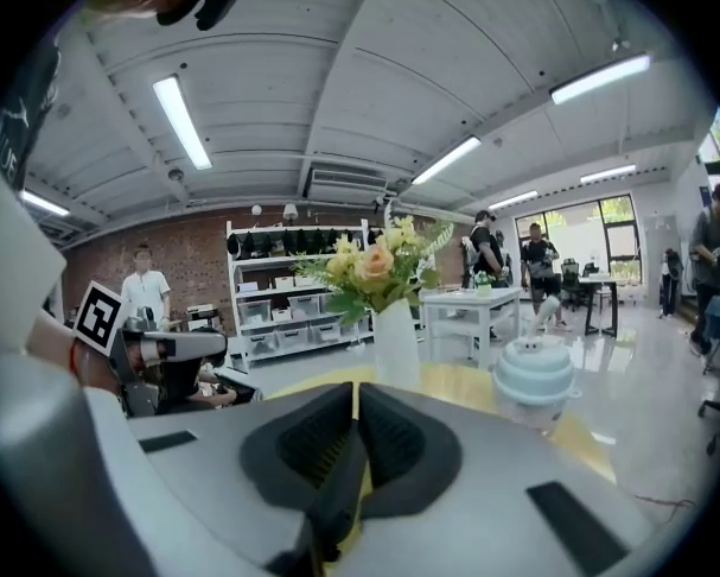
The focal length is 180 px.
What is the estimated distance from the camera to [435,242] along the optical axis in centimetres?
21.8

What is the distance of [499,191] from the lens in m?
3.229

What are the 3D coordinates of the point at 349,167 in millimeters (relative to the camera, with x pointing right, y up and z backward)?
(-177, 2005, -2663)

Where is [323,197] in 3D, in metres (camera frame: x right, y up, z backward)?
(-0.690, 1.714, -3.140)

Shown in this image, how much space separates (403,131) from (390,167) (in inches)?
29.51

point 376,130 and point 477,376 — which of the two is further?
point 376,130

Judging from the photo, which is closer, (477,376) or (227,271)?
(477,376)

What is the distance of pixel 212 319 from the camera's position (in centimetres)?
217.0

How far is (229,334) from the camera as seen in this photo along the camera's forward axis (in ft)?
8.442

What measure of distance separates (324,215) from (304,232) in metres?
0.984

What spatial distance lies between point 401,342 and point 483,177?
4.495 meters

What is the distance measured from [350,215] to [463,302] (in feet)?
9.593

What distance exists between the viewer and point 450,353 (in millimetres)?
2158

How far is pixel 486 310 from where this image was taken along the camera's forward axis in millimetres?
1009

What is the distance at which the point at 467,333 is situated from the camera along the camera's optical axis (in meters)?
1.198

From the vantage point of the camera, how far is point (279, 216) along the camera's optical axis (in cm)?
299.5

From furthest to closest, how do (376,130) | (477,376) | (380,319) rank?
(376,130) → (477,376) → (380,319)

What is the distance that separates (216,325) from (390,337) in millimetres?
3003

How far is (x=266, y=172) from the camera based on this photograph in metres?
2.500

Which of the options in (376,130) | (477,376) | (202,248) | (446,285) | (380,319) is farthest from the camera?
(446,285)

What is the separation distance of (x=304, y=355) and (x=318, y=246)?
1.694m

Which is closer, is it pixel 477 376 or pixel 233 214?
pixel 477 376

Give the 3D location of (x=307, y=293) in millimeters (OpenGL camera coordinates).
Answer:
(-823, -83, -2751)
